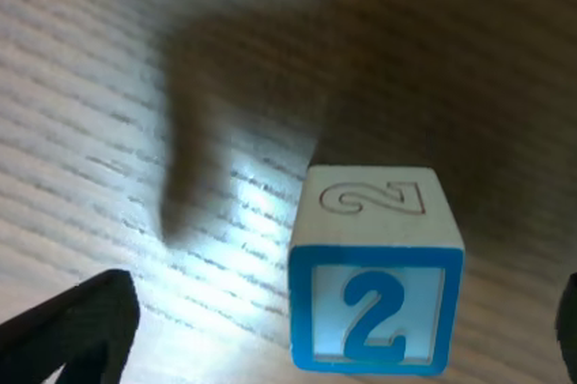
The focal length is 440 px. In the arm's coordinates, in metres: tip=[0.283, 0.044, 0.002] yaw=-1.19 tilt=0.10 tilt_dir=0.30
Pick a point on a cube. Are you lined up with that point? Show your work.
Cube: at (377, 247)
Spot straight below the gripper: (338, 296)
Error right in the image ≈ 0.007 m
Error up in the image ≈ 0.022 m
Image right, in the arm's axes = (cos(yaw), sin(yaw)) = (cos(-1.19), sin(-1.19)) = (0.372, -0.928)
Image up, in the arm's axes = (-sin(yaw), cos(yaw)) = (0.928, 0.372)
Move = error right × image right + error up × image up = 0.007 × (0.372, -0.928) + 0.022 × (0.928, 0.372) = (0.023, 0.002) m
Target = tip + move = (0.283, 0.044) + (0.023, 0.002) = (0.306, 0.046) m
Length of the move = √(0.023² + 0.002²) = 0.023 m
Lined up (within 0.02 m)? 0.023 ≥ 0.02, so no
